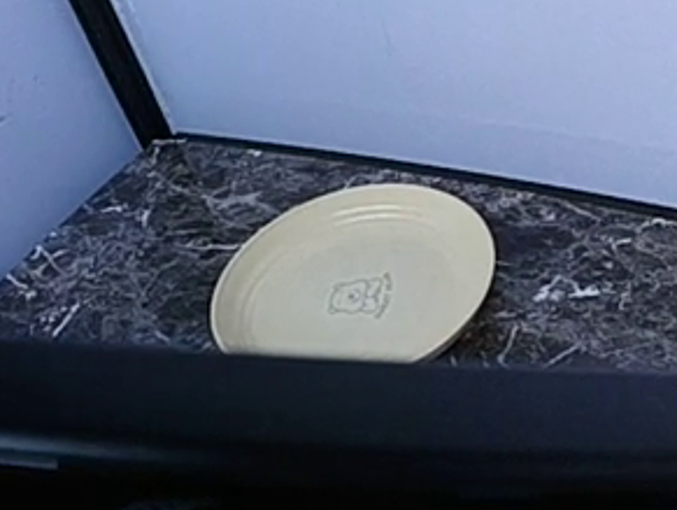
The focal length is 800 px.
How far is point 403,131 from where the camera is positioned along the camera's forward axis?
2.242 feet

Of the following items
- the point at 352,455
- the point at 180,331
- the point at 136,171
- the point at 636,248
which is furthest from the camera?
the point at 136,171

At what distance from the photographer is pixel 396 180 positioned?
0.664 meters

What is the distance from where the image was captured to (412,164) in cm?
69.1

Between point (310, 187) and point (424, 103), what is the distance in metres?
0.123

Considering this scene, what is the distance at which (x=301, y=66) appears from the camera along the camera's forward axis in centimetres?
70.4

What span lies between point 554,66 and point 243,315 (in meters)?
0.286

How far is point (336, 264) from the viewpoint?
23.10 inches

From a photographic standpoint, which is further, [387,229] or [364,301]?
[387,229]

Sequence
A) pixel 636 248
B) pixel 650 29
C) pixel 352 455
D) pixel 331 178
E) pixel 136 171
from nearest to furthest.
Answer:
pixel 352 455 < pixel 650 29 < pixel 636 248 < pixel 331 178 < pixel 136 171

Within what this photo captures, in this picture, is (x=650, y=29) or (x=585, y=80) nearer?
(x=650, y=29)

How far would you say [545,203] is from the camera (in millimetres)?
584

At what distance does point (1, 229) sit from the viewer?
2.544 feet

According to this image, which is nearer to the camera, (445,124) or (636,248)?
(636,248)

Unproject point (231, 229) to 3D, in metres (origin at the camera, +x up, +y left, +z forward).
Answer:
(0.022, 0.091, 0.674)

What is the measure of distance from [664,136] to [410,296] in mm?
215

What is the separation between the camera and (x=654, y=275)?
1.629ft

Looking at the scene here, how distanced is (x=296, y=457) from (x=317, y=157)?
704mm

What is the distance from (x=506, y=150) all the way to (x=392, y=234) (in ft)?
0.406

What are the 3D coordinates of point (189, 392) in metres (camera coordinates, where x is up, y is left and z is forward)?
(-0.008, 0.008, 0.044)

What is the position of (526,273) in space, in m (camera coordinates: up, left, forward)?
(-0.012, -0.128, 0.532)

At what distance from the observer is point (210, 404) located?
4.4 cm

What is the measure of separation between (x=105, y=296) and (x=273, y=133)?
0.246 meters
